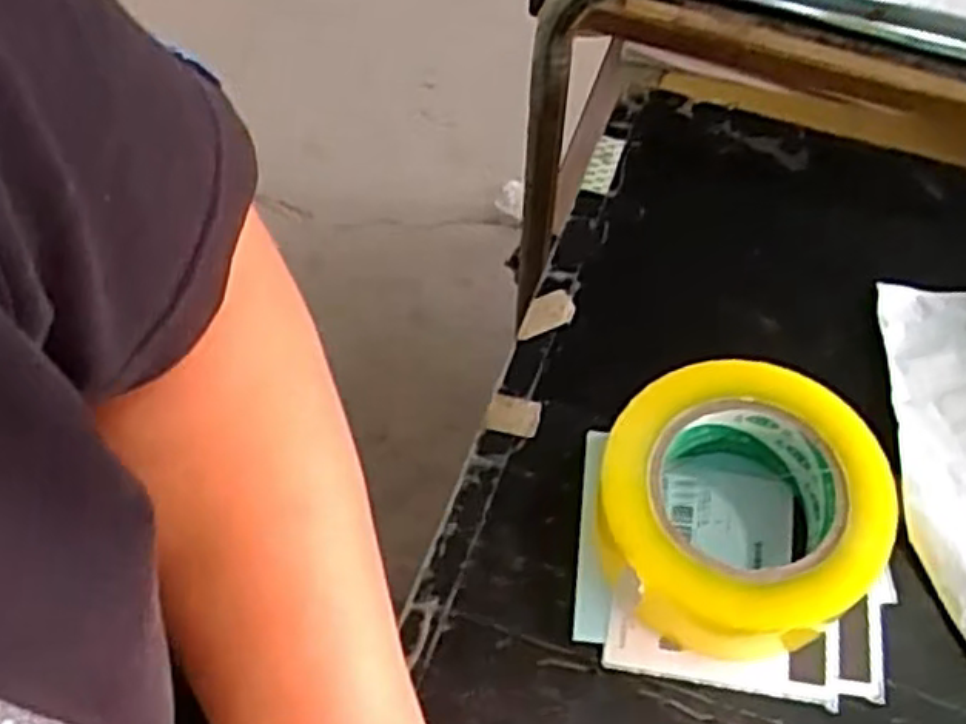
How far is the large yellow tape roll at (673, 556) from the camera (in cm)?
44.7
